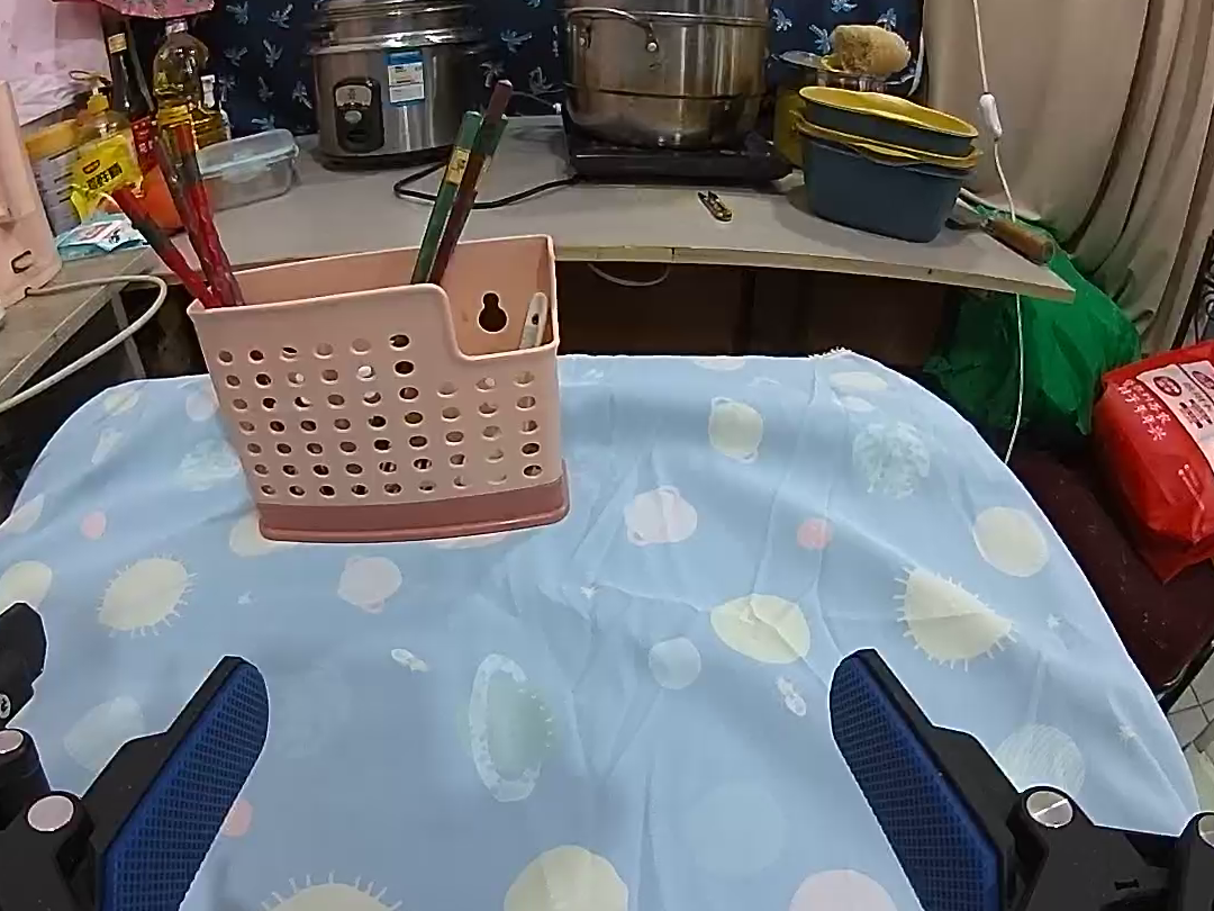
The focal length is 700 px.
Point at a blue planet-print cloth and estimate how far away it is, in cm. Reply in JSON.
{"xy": [547, 889], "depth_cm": 23.3}
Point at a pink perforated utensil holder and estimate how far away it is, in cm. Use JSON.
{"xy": [386, 407], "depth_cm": 34.0}
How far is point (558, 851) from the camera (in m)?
0.246
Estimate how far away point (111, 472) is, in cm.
42.5
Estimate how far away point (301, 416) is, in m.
0.343
